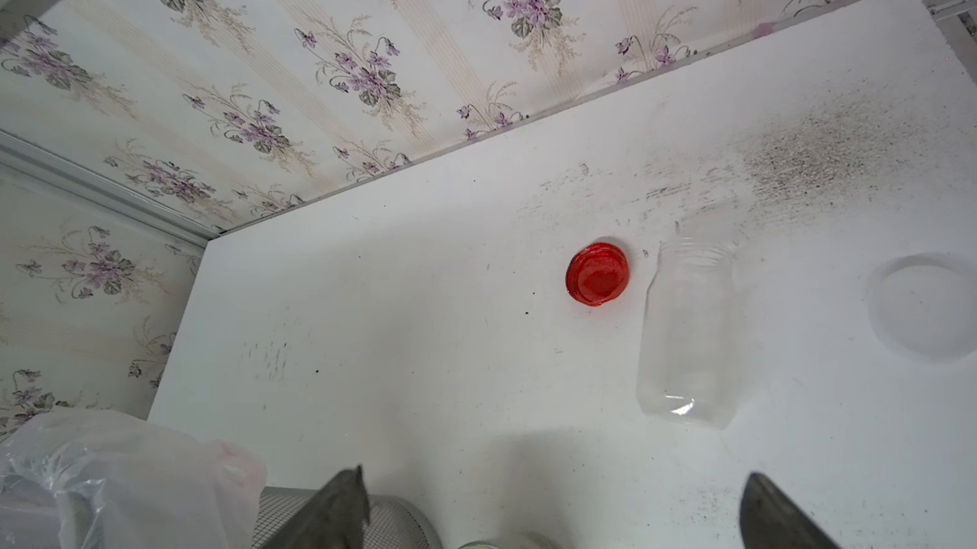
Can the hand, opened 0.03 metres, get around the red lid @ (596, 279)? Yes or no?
no
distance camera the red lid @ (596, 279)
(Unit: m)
Judging by eye, the red lid @ (596, 279) is 0.440 metres from the camera.
